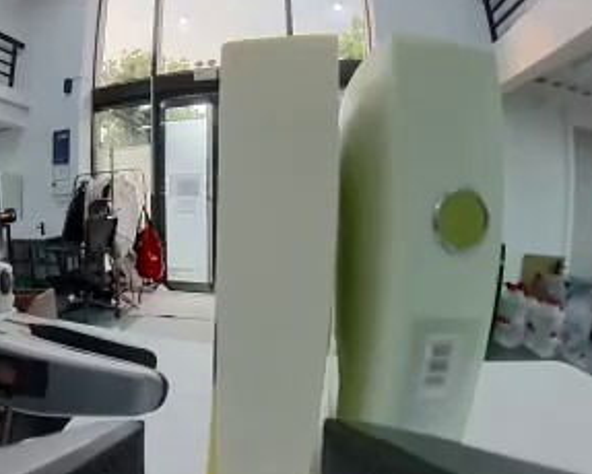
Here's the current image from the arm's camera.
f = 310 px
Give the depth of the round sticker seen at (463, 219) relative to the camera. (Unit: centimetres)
About 14.0 cm.
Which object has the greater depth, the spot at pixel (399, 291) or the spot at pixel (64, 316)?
The spot at pixel (64, 316).
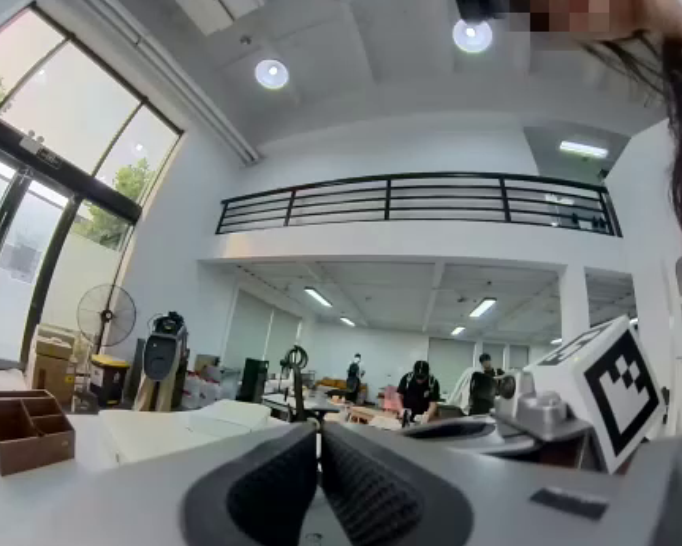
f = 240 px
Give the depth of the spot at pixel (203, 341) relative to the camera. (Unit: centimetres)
About 373.6 cm.
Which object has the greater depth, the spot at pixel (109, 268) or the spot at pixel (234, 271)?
The spot at pixel (234, 271).
